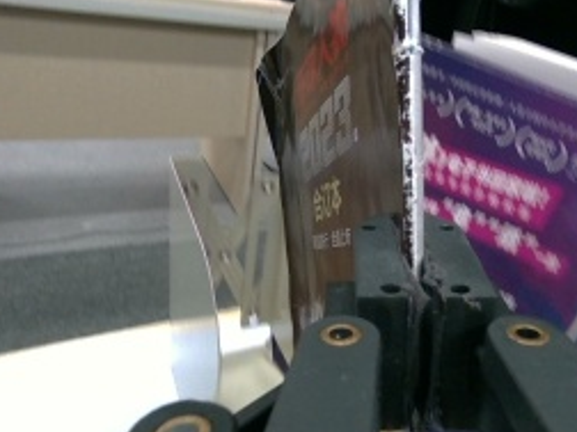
In the comparison between the point at (76, 122) and the point at (445, 232), the closer to the camera is the point at (445, 232).
In the comparison between the point at (40, 53) and the point at (495, 209), the closer to the camera is the point at (495, 209).
In the comparison between the point at (568, 341) and the point at (475, 184), the closer to the camera is the point at (568, 341).
Straight-line distance, the point at (495, 209) to the point at (568, 341): 21.0 centimeters.
The point at (211, 307) is at a depth of 21.7 centimeters.
